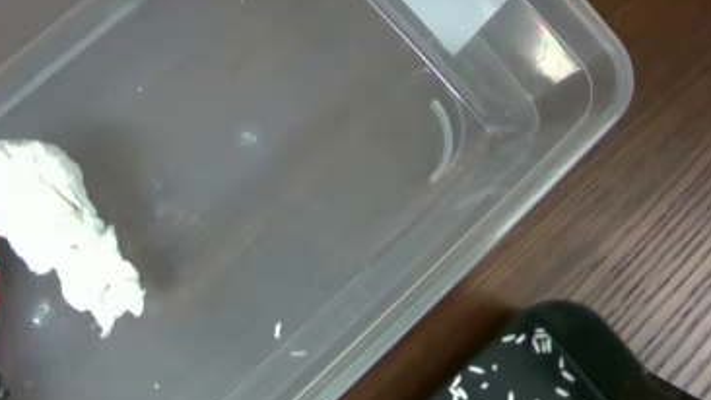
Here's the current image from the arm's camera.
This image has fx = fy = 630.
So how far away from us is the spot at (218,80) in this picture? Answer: 289 mm.
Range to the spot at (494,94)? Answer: 286 mm.
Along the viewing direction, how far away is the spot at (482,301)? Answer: 297 mm.
